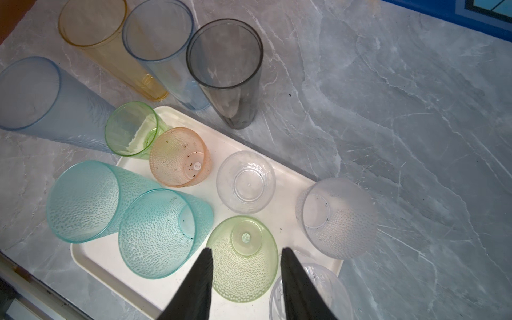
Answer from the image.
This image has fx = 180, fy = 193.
Relative to the gripper, which way, right or left in the camera view, is the tall teal tumbler at [93, 192]'s sideways misalignment? left
Which side of the image, right or left, is nearer to the tall teal tumbler at [93, 192]? left
